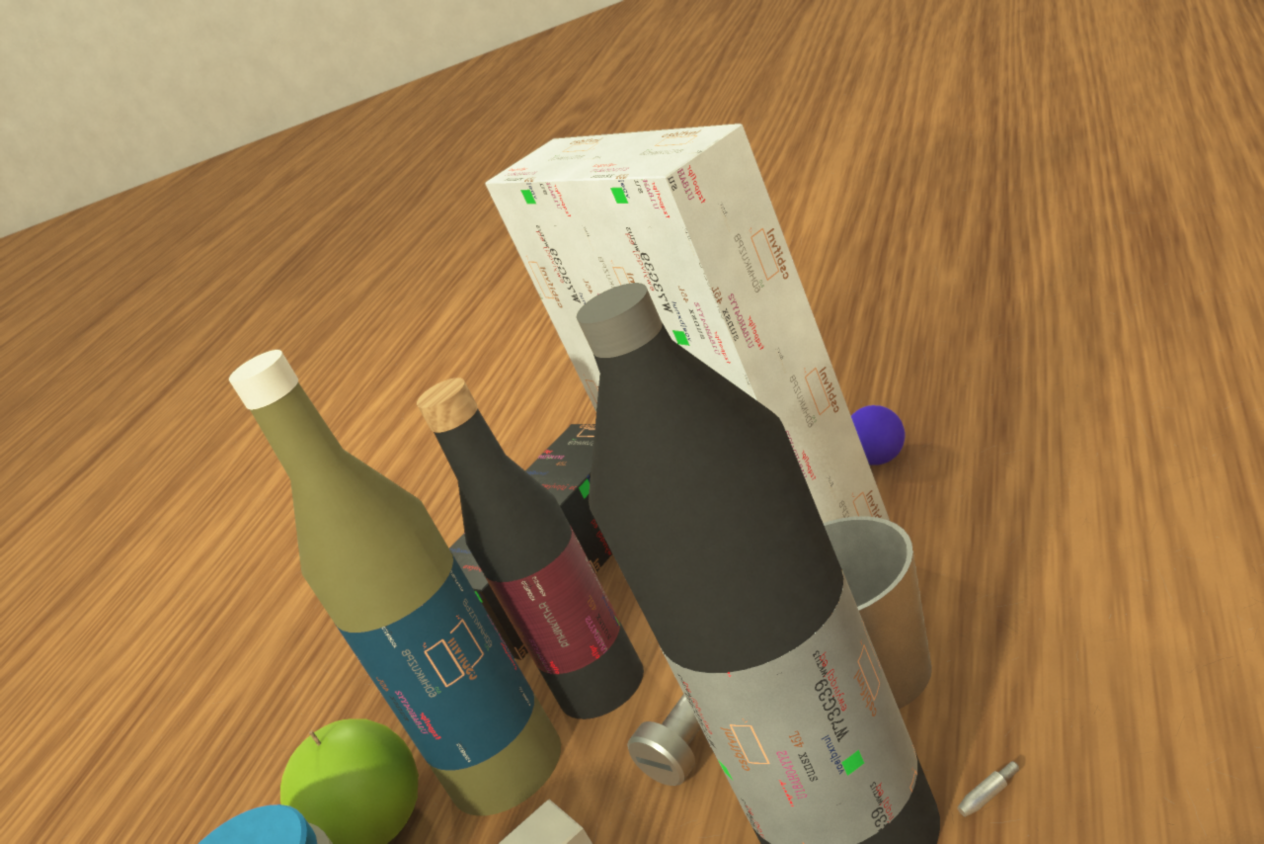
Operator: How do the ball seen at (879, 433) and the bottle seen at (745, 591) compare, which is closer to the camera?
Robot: the bottle
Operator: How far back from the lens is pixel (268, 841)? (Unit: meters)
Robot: 0.623 m
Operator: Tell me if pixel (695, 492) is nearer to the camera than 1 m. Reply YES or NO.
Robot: YES
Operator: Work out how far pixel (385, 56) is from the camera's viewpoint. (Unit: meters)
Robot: 3.370 m
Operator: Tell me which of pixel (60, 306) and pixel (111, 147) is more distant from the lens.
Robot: pixel (111, 147)
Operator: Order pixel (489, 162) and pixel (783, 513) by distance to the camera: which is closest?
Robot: pixel (783, 513)
